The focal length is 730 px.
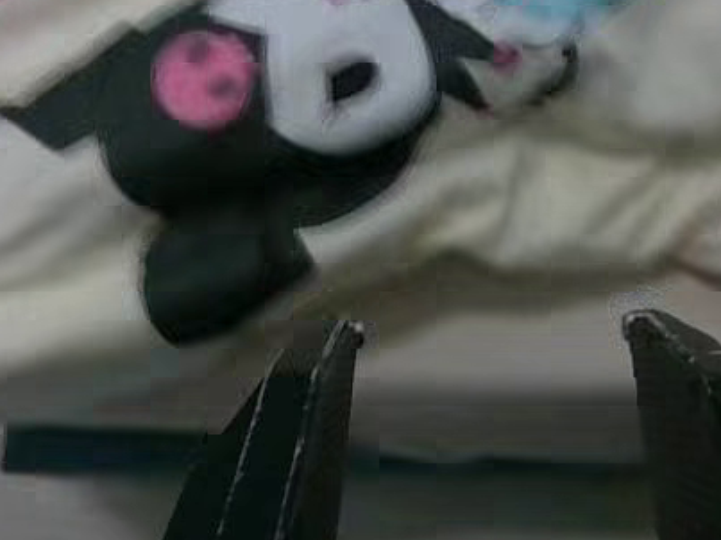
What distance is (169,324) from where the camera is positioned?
0.293 m

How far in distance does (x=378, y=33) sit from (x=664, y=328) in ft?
0.713

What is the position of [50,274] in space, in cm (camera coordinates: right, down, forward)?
(-12.1, 0.2, 30.6)

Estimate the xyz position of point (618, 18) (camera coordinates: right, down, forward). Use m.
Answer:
(0.104, -0.102, 0.288)

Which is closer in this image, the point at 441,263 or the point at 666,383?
the point at 666,383

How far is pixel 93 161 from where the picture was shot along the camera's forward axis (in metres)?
0.307

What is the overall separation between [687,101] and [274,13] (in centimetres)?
17.0

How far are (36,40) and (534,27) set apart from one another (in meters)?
0.247

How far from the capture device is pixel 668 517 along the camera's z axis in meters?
0.091

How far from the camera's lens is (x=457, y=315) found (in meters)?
0.312

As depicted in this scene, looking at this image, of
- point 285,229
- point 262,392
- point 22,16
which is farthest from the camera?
point 22,16

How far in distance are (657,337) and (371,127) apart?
0.648 feet

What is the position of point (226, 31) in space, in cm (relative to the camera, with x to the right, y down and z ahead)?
(-5.2, -9.4, 29.5)

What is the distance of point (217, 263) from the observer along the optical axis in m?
0.286

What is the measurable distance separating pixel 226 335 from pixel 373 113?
0.343ft

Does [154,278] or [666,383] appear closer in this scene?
[666,383]

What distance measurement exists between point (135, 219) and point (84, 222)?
0.021m

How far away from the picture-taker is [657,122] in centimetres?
28.6

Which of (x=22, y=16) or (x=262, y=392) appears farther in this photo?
(x=22, y=16)

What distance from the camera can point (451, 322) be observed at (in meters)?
0.311

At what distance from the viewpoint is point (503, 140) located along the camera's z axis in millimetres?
282

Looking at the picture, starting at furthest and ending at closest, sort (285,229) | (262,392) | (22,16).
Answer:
(22,16), (285,229), (262,392)

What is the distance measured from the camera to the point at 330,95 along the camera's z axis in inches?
11.22
